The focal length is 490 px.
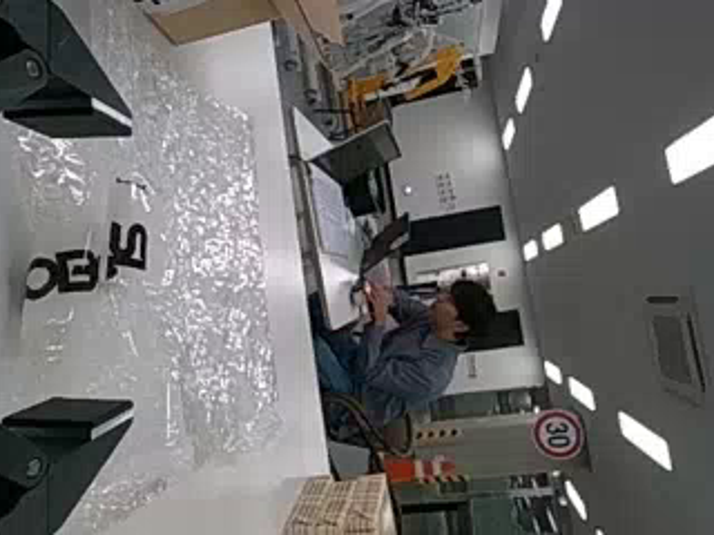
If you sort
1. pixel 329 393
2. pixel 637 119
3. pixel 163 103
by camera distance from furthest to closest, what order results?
pixel 637 119 → pixel 329 393 → pixel 163 103

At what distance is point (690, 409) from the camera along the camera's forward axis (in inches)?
153.67

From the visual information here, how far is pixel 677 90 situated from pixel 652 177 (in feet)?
2.594

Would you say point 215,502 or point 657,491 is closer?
point 215,502

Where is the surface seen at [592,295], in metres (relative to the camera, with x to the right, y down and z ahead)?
(2.905, 0.346, 6.035)

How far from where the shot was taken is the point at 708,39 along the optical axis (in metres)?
2.906

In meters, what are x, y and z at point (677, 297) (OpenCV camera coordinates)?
(2.471, 0.233, 3.773)

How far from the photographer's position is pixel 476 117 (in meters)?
9.954

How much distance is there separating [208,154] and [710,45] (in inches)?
140.41

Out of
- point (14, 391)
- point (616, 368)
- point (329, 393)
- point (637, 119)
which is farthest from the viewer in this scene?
point (616, 368)

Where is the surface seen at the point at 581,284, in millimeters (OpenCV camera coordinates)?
(2974, 223, 6487)

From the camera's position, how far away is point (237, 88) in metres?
0.592

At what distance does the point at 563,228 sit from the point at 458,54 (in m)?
2.768

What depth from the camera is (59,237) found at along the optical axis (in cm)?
23.2

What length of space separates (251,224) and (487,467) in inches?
312.34

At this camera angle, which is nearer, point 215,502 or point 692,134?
point 215,502

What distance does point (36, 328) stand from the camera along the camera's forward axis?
0.221 metres

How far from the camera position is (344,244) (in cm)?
154.7

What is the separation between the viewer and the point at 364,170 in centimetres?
153.1

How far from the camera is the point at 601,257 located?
18.034 ft

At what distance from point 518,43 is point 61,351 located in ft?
27.264

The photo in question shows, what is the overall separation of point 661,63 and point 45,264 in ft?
13.993

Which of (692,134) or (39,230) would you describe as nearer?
(39,230)
